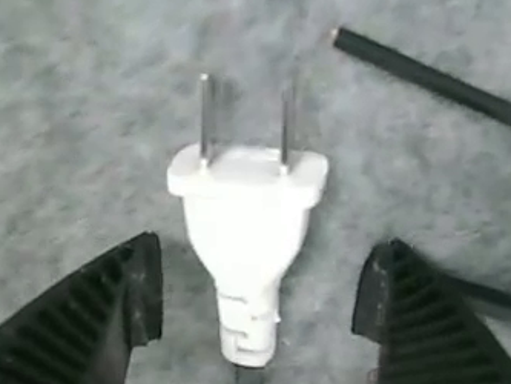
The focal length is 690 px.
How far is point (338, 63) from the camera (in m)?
0.111
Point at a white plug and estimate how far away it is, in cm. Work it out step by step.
Pixel: (247, 195)
Edge pixels: (185, 203), (303, 239)
Apparent size = sqrt((303 - 185)^2 + (239 - 203)^2) = 123 px
Actual size: about 2.1 cm
Distance = focal length * actual size / apparent size = 690 * 2.1 / 123 = 11.8 cm
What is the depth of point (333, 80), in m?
0.112
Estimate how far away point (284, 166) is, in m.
0.116
